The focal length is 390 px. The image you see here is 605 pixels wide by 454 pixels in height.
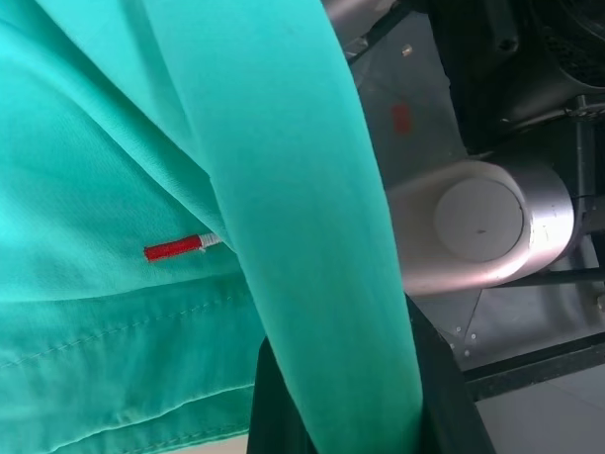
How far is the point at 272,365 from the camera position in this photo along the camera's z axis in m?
0.067

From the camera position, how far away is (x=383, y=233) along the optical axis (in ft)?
0.199

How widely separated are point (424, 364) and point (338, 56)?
0.052 meters

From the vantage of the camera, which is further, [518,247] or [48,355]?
[518,247]

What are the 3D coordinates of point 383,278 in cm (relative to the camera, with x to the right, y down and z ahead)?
(1.2, 0.8, 6.0)

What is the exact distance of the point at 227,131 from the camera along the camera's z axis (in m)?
0.061

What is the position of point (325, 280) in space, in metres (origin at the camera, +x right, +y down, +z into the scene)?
(0.004, 0.008, 0.059)

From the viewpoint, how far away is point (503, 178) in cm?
24.3

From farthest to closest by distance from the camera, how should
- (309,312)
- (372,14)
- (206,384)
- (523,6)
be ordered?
1. (372,14)
2. (523,6)
3. (206,384)
4. (309,312)

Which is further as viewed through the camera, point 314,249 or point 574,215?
point 574,215

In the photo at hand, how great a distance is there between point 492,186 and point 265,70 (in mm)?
225

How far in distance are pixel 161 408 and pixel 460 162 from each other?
233 millimetres

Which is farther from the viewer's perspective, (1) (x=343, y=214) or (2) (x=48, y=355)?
(2) (x=48, y=355)

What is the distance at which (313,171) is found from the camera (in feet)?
0.198

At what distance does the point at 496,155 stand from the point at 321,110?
0.245 m

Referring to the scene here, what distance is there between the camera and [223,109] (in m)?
0.061

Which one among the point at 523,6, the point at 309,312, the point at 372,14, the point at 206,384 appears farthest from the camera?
the point at 372,14

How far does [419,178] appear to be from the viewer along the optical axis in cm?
28.4

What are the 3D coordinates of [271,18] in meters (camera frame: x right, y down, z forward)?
(-0.005, -0.033, 0.062)

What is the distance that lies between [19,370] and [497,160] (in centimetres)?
26.7

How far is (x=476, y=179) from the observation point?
9.83 inches

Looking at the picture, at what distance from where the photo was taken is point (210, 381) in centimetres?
10.4
